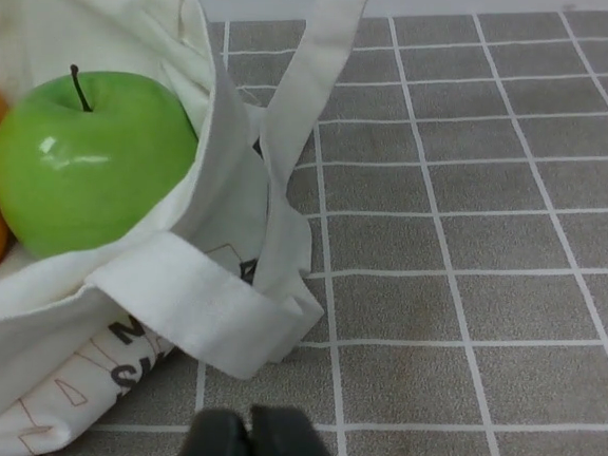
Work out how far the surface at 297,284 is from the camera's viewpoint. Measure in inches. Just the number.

14.5

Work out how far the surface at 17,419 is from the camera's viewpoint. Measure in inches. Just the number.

11.5

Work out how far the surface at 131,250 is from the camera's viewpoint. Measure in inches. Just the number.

10.5

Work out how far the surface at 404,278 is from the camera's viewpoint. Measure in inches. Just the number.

15.3

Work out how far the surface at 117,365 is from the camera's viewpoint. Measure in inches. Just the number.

12.4

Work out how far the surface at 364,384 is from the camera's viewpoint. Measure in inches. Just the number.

13.5

